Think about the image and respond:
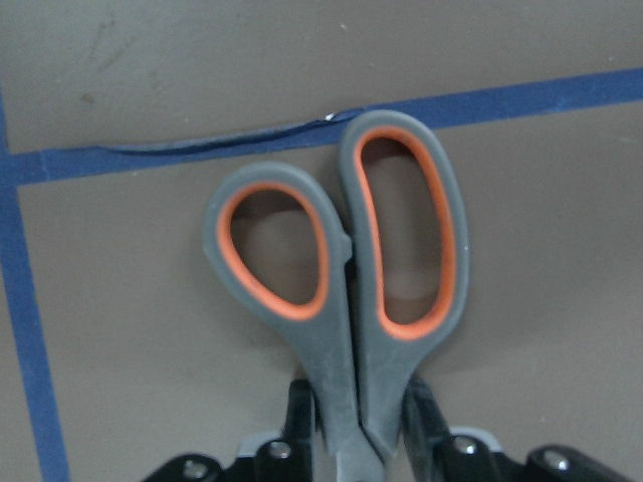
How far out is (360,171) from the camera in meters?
0.150

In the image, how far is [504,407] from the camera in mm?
162

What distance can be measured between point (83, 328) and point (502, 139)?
0.155 m

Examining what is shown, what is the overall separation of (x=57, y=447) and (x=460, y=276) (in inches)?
5.98

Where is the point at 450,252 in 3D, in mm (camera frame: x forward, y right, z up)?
(152, 42, -3)

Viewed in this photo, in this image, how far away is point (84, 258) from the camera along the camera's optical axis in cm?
15.8

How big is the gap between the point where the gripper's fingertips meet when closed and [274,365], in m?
0.033

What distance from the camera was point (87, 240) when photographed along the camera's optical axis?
15.7cm

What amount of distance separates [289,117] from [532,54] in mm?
81

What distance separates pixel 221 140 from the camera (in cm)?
15.3

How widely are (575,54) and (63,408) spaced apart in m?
0.210

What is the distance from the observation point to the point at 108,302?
15.9cm

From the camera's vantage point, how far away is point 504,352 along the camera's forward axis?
0.160 meters

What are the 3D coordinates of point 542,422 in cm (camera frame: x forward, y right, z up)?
(16.2, 7.7, -6.3)

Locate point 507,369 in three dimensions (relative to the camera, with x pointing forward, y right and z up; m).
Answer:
(0.161, 0.064, -0.044)

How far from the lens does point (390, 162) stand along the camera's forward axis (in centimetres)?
15.3

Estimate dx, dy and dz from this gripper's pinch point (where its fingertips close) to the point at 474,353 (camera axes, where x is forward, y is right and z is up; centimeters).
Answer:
(0.0, 4.0, 1.9)

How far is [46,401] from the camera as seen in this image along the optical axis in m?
0.162

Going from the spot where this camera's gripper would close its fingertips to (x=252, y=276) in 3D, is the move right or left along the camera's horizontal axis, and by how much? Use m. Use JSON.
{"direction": "left", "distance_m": 0.036}

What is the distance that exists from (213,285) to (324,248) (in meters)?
0.040
